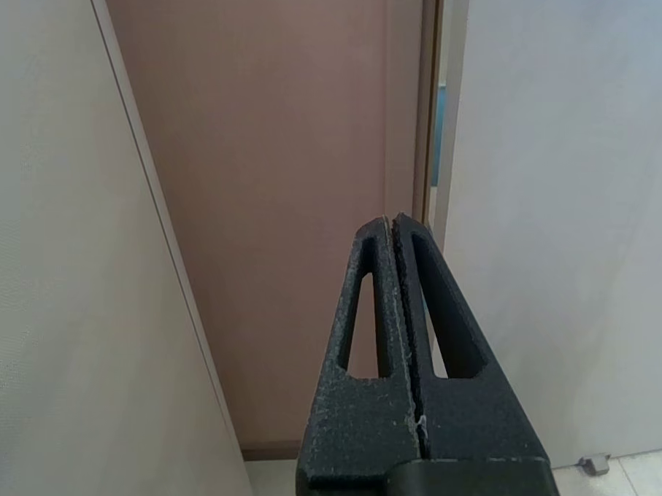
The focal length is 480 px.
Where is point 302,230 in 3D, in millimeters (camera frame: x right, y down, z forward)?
(-37, -23, 621)

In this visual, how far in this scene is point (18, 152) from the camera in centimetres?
27.0

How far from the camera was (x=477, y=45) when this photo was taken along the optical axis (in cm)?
40.1

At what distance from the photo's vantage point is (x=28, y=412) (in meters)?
0.262

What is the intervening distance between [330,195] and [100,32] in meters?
0.300

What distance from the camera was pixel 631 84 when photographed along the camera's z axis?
1.388 ft

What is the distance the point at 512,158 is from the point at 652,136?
14.0cm

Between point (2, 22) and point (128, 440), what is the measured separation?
0.975 ft

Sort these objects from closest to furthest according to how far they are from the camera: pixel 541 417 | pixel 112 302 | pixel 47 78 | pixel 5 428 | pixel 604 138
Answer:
pixel 5 428
pixel 47 78
pixel 112 302
pixel 604 138
pixel 541 417

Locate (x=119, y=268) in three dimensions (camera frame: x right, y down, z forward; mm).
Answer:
(-168, 16, 379)

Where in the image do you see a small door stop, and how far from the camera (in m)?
[593, 462], 0.764 m

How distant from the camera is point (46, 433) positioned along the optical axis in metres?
0.276

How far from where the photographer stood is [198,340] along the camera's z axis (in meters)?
0.556

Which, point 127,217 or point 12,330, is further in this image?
point 127,217

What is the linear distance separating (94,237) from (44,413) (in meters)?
0.125

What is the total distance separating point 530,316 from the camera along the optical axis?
58.3cm

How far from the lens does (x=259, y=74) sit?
511 mm
